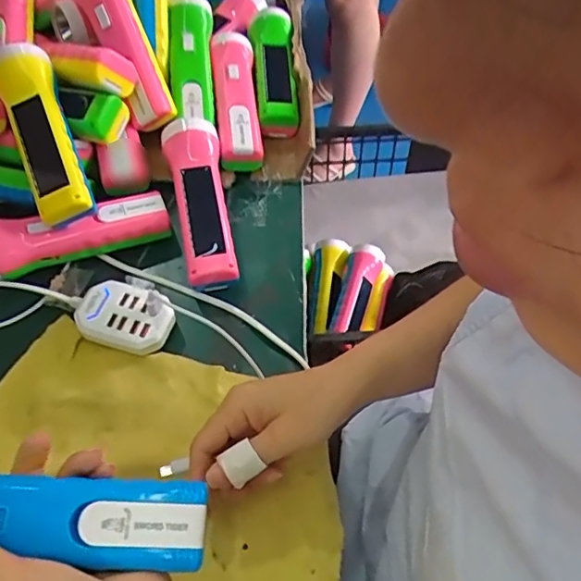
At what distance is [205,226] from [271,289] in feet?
0.261

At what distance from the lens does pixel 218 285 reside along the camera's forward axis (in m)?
0.489

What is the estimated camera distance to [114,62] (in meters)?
0.498

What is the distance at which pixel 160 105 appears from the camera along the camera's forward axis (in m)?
0.526

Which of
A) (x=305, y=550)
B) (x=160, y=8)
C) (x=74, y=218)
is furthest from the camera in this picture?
(x=160, y=8)

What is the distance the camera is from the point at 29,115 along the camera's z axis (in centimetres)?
50.4

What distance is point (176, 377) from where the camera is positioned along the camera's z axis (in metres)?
0.439

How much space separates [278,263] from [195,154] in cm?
12.6

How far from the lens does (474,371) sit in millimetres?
296

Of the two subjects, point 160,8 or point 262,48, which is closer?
point 160,8

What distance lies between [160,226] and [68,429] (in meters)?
0.191

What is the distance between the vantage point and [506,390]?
259 millimetres

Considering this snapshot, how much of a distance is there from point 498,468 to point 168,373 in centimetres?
26.7

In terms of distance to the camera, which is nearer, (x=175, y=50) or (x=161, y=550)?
(x=161, y=550)

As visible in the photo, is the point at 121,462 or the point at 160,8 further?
the point at 160,8

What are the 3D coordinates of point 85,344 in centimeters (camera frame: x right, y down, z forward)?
(-16.5, 4.4, 45.2)

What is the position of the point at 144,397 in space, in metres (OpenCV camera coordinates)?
(-0.112, 0.082, 0.431)

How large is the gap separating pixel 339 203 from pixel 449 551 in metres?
0.772

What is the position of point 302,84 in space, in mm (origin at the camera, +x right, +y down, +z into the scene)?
(13, -215, 585)

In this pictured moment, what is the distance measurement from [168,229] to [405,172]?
1.992 ft

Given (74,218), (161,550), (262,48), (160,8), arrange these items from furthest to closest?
(262,48) → (160,8) → (74,218) → (161,550)

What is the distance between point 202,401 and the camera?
0.430 meters

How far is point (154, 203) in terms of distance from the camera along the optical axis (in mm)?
501
